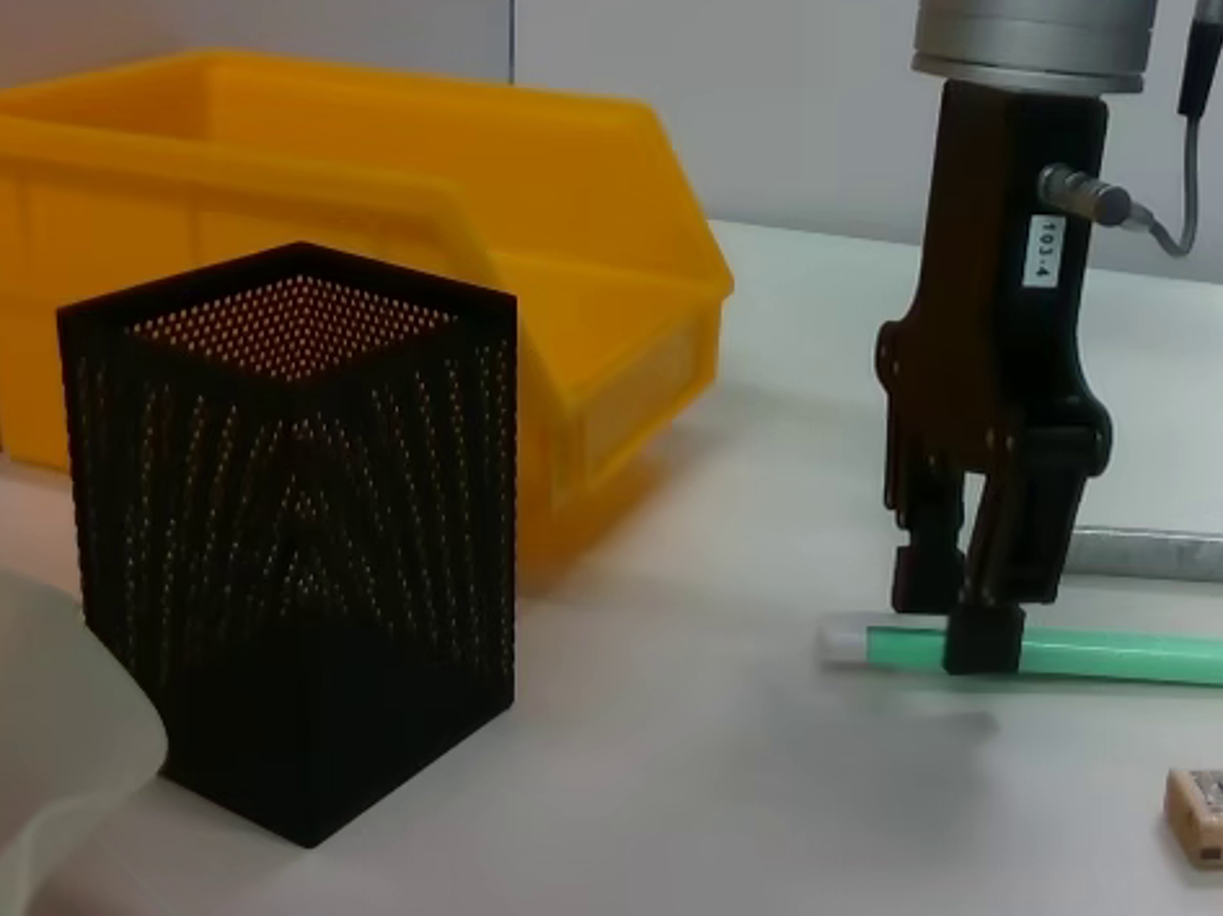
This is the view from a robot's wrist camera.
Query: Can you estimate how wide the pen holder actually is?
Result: About 98 mm.
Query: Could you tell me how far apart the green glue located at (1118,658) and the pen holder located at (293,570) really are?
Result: About 220 mm.
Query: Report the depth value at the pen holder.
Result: About 324 mm.
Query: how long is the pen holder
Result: About 140 mm.
